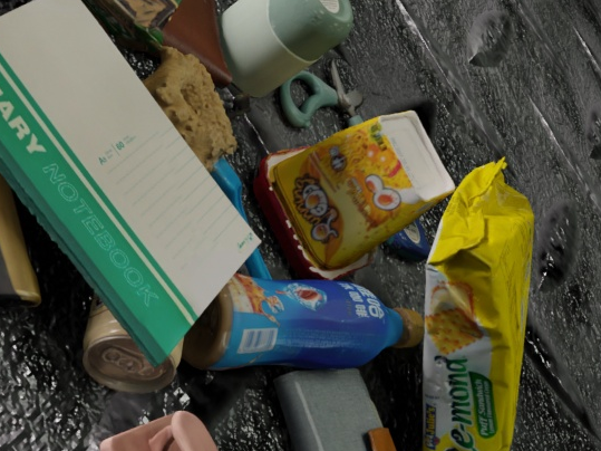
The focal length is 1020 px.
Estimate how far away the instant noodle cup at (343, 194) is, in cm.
83.4
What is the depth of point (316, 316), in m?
0.693
